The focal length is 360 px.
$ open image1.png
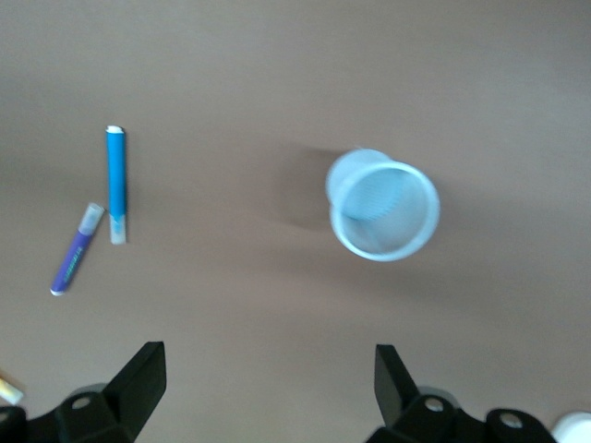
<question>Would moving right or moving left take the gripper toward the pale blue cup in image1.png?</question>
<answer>right</answer>
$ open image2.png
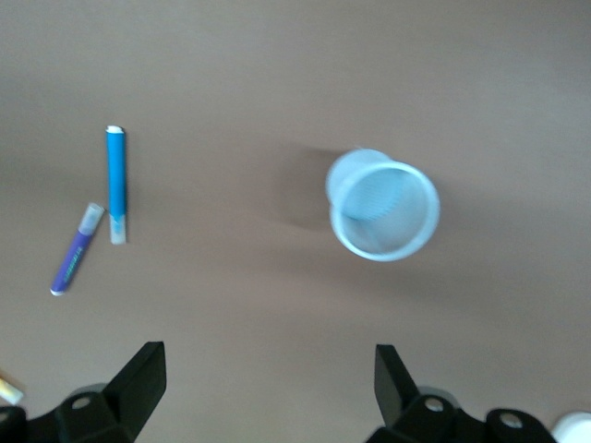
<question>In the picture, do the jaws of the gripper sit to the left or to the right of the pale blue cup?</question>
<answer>left</answer>
